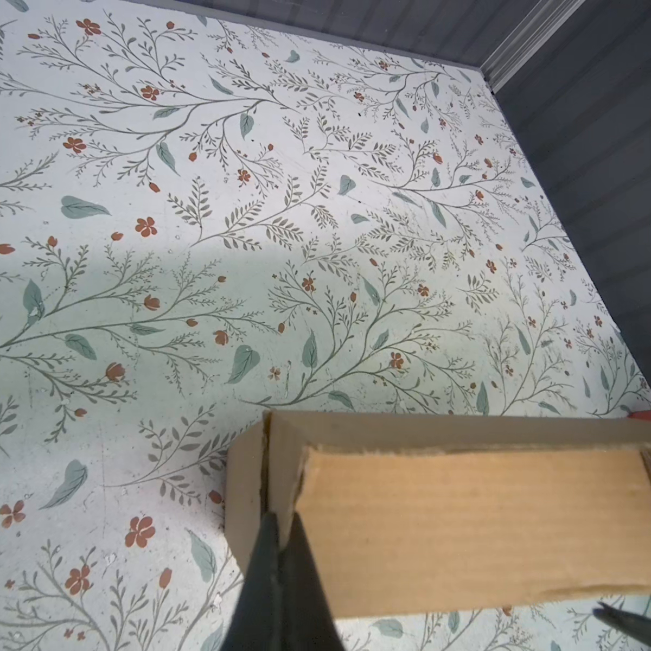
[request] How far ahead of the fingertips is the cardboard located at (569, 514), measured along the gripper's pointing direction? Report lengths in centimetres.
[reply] Roughly 2.4cm
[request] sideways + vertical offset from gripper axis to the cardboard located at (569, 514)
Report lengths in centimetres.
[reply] 10.2cm to the right; 2.4cm down
